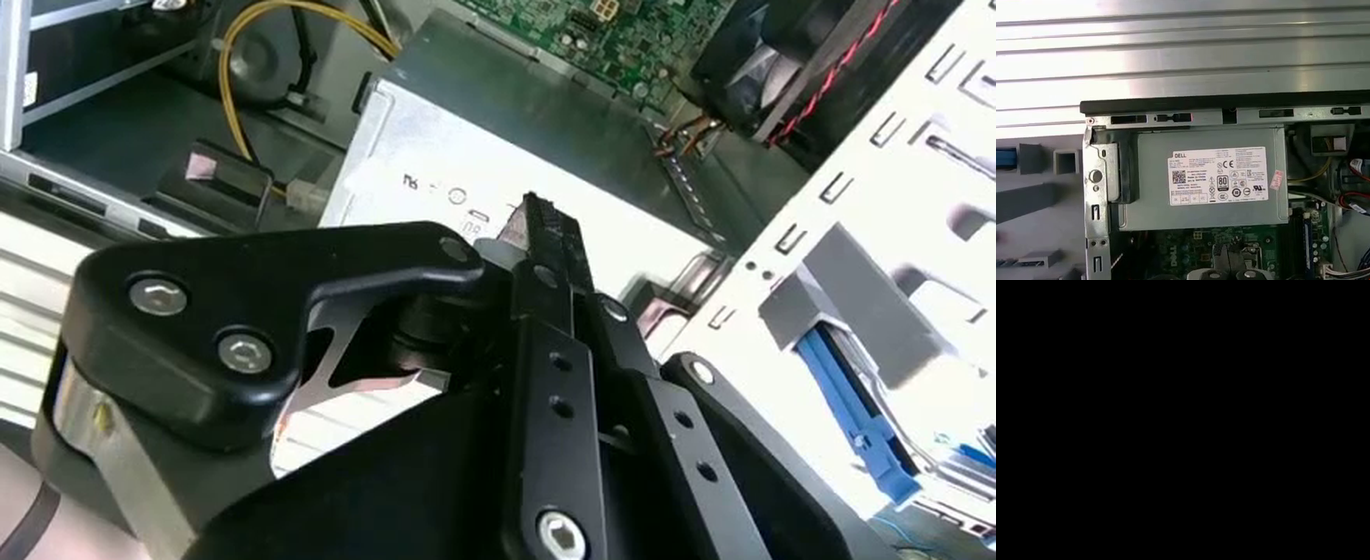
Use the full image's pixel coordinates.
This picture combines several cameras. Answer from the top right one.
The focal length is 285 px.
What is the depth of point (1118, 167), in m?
0.210
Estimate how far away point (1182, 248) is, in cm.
35.7
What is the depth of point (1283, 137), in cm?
22.4
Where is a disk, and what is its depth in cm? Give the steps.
Pixel: (998, 158)
Edge pixels: (998, 148), (998, 169)
Span in pixels = 169 - 148 = 21 px
Actual span: about 2.3 cm
Distance from the camera = focal length * actual span / span in pixels = 285 * 2.3 / 21 = 31.2 cm
